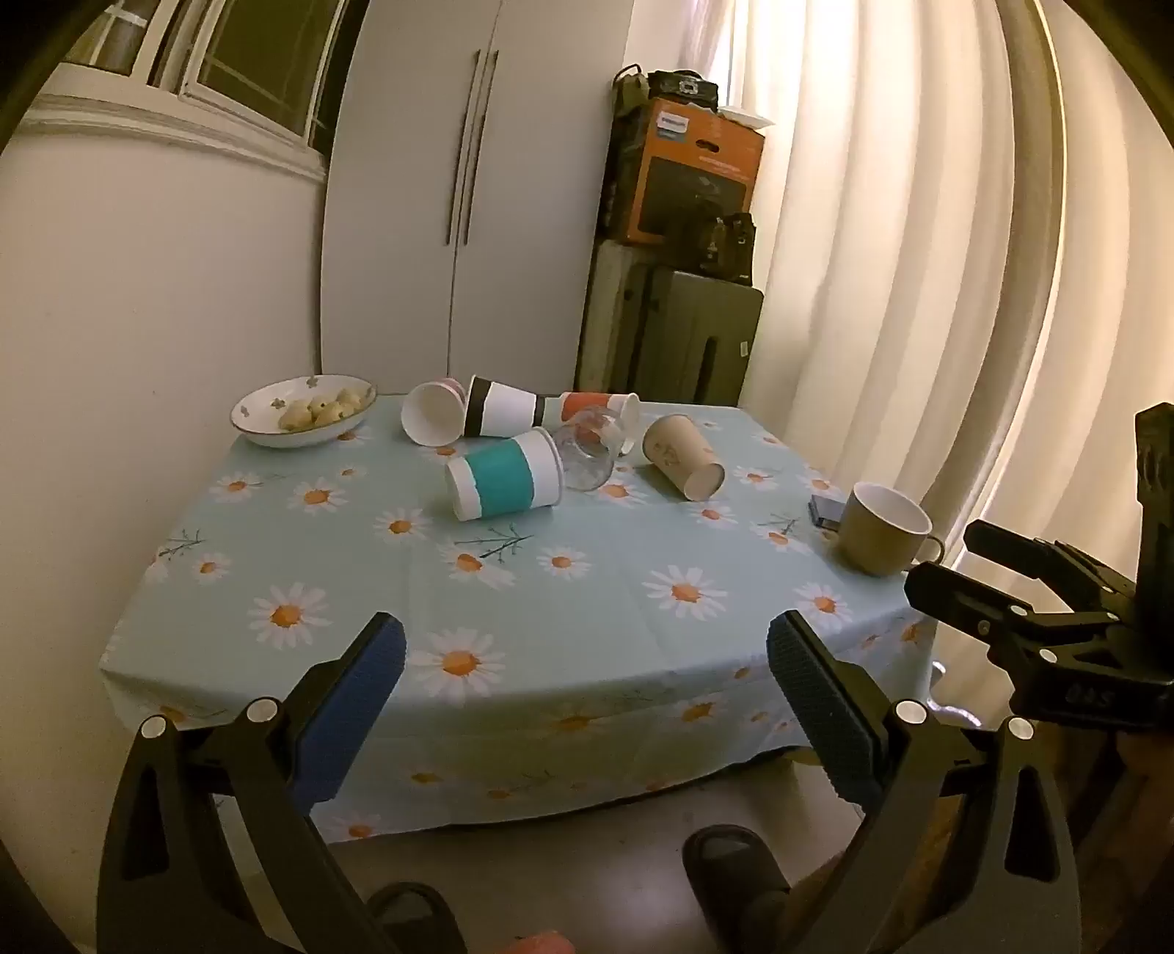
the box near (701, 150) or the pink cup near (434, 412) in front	The pink cup.
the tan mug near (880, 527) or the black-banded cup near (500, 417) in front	The tan mug.
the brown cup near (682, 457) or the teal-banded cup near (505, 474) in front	The teal-banded cup.
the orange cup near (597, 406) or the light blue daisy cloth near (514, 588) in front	The light blue daisy cloth.
